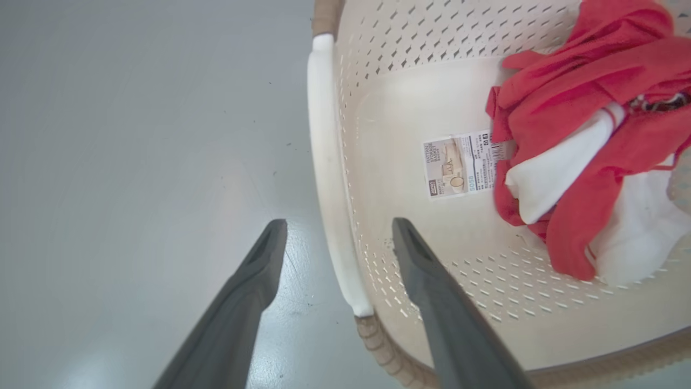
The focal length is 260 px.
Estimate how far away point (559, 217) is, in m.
0.188
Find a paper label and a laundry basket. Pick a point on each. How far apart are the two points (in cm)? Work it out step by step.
Paper label: pixel (461, 155), depth ≈ 24.6 cm
Laundry basket: pixel (404, 68), depth ≈ 22.7 cm
Gap across the image ≈ 9.5 cm
Depth gap = 24.6 − 22.7 = 1.9 cm
Distance = √(gap across the image² + depth gap²) = √(9.5² + 1.9²) = 9.7 cm
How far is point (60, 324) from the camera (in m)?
0.251
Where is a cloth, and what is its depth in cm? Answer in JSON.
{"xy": [543, 176], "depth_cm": 19.3}
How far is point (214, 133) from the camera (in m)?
0.243
